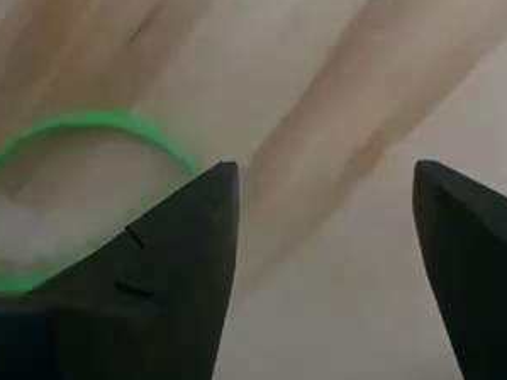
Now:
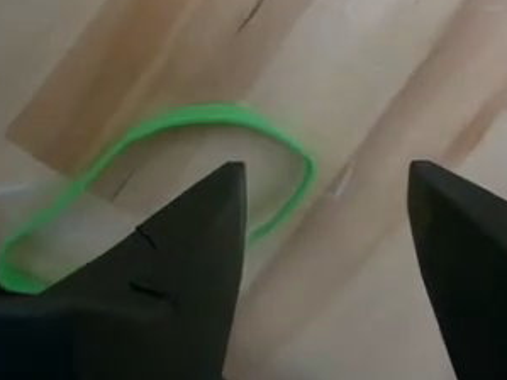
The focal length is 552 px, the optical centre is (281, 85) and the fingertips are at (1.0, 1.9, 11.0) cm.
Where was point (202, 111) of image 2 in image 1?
[95, 116]
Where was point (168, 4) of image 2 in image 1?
[65, 15]
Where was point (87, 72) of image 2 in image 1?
out of view
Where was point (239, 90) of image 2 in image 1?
[131, 100]
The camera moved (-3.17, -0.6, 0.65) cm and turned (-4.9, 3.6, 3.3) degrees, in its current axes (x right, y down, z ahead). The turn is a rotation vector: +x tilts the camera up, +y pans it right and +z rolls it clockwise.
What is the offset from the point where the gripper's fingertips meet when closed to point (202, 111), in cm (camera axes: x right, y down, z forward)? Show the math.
In image 1: (95, 116)
Lens distortion: small
Corrected for the turn = (95, 116) rotated by (4.9, -3.6, -3.3) degrees = (57, 81)
Disparity in x = 57 - 202 = -145 px
Pixels from centre = 57 - 281 = -224 px
Depth = (focal length * move right - pixels from centre * move ahead) / disparity = (552 * (-3.17) - (-224) * 0.65) / (-145) = (-1749.84 - (-145.6)) / (-145) = -1604.24 / (-145) = 11.1 cm
Right of the camera = (x - centre x) * depth / focal length = (202 - 281) * 11.1 / 552 = -1.6 cm
Down from the camera = (y - centre y) * depth / focal length = (111 - 85) * 11.1 / 552 = 0.5 cm
From the fingertips = (right, down, depth) - fingertips = (-1.6, 0.5, 11.1) - (1.0, 1.9, 11.0) = (-2.6, -1.4, 0.1) cm
Between the fingers? maybe
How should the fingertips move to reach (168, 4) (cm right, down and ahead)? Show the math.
In image 1: (65, 15)
Lens distortion: small
Corrected for the turn = (65, 15) rotated by (4.9, -3.6, -3.3) degrees = (15, -22)
Disparity in x = 15 - 168 = -153 px
Pixels from centre = 15 - 281 = -266 px
Depth = (focal length * move right - pixels from centre * move ahead) / disparity = (552 * (-3.17) - (-266) * 0.65) / (-153) = (-1749.84 - (-172.9)) / (-153) = -1576.94 / (-153) = 10.3 cm
Right of the camera = (x - centre x) * depth / focal length = (168 - 281) * 10.3 / 552 = -2.1 cm
Down from the camera = (y - centre y) * depth / focal length = (4 - 85) * 10.3 / 552 = -1.5 cm
From the fingertips = (right, down, depth) - fingertips = (-2.1, -1.5, 10.3) - (1.0, 1.9, 11.0) = (-3.1, -3.4, -0.7) cm
Between the fingers? no
